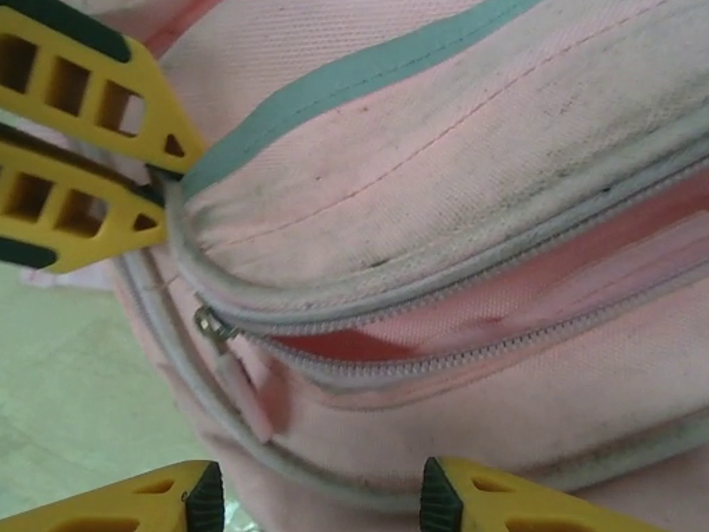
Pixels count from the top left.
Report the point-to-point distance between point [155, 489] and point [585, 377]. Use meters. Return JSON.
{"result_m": 0.089}

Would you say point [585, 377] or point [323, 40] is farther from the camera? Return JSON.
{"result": "point [323, 40]"}

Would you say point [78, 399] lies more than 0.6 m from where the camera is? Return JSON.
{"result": false}

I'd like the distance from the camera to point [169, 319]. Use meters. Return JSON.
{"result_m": 0.146}

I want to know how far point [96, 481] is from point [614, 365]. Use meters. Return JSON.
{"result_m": 0.211}

